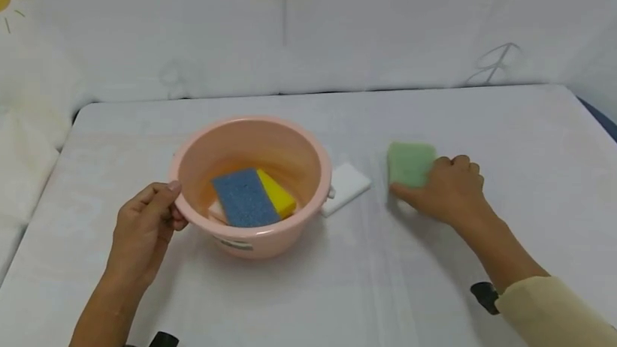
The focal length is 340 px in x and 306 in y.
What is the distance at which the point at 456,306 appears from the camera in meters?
0.495

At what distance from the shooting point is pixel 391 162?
0.585m

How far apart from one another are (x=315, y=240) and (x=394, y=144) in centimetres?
22.7

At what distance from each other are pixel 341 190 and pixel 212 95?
0.364 meters

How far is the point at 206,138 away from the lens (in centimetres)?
48.5

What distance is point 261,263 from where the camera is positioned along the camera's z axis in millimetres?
503

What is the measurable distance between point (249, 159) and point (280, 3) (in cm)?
29.7

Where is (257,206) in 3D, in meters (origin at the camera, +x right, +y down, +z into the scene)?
(-0.070, 0.050, 0.469)

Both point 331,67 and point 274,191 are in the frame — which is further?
point 331,67

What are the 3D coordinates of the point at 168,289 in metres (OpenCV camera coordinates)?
(-0.196, 0.182, 0.467)

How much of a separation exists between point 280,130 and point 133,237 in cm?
26.1

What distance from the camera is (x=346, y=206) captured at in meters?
0.573

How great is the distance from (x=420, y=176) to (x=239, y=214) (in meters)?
0.281

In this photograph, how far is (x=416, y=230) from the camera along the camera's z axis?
21.81 inches

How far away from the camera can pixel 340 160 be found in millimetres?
602

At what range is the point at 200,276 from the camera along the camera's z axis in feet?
1.580

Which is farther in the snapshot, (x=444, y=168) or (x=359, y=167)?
(x=359, y=167)

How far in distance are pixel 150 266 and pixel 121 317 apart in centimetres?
6.1

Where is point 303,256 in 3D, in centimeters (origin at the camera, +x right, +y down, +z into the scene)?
(-0.9, 13.6, 51.8)

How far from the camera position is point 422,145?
1.963 feet
